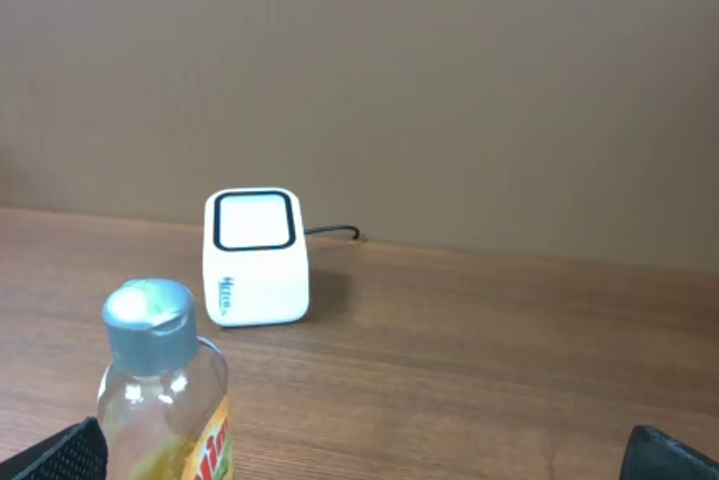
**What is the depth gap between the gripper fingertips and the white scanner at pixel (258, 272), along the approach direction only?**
0.333 metres

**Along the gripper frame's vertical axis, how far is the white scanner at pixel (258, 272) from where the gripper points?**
down 0.131 metres

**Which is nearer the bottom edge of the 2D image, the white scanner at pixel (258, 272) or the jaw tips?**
the jaw tips

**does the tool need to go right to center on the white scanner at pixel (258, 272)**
no

